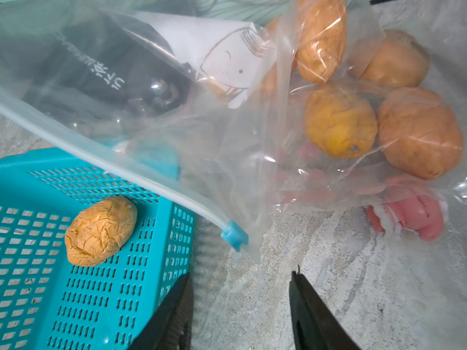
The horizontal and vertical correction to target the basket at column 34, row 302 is 27.3 cm left and 16.5 cm down.
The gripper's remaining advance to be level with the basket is 9.4 cm.
